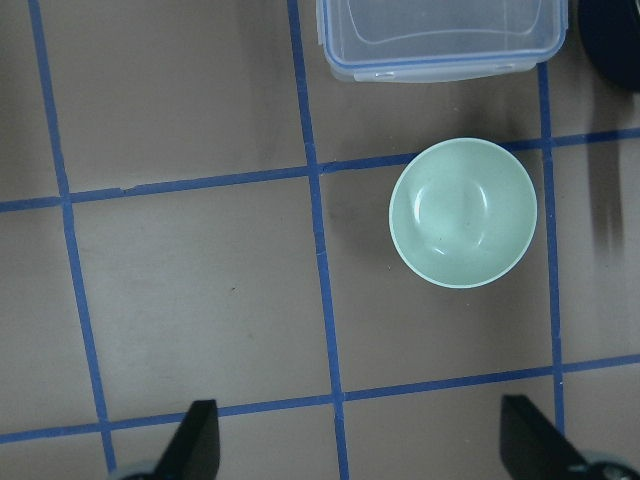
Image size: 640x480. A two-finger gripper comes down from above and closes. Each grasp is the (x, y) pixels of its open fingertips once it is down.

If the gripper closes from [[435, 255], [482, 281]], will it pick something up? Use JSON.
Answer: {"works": false, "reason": "slips"}

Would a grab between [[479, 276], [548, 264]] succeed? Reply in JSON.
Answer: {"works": false, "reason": "finger_hits_object"}

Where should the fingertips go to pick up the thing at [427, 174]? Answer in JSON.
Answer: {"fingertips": [[428, 292], [433, 224]]}

